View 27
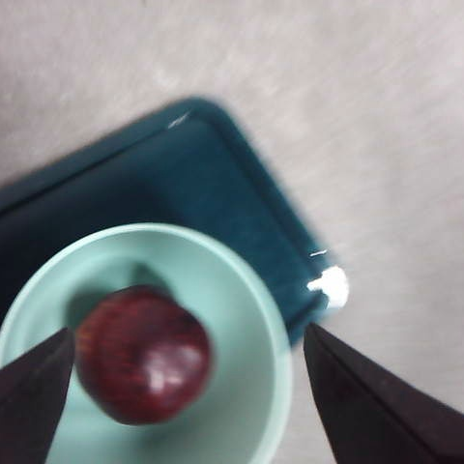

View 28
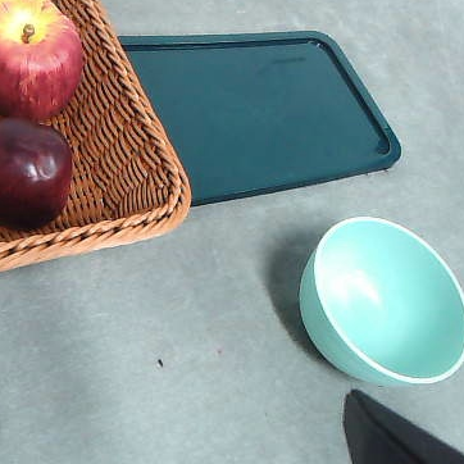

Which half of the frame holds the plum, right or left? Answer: left
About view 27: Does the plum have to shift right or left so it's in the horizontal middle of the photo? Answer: right
